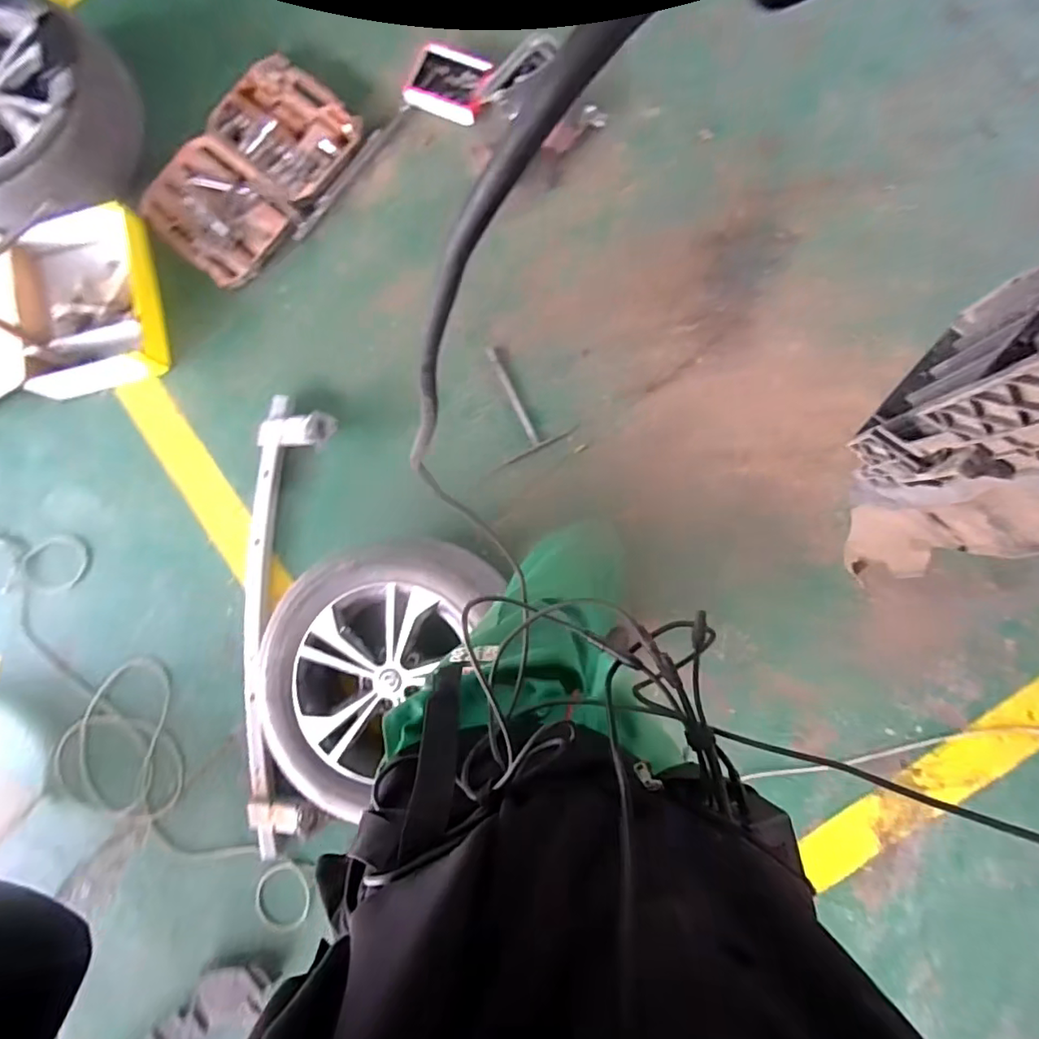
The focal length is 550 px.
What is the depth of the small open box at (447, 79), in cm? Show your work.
Endpoints: (405, 84), (480, 111)
Physical size ≈ 21.3 cm
Size in pixels = √((480 - 405)² + (111 - 84)²) = 80 px
Distance from the camera = focal length × physical size / size in pixels = 550 × 21.3 / 80 = 146.4 cm
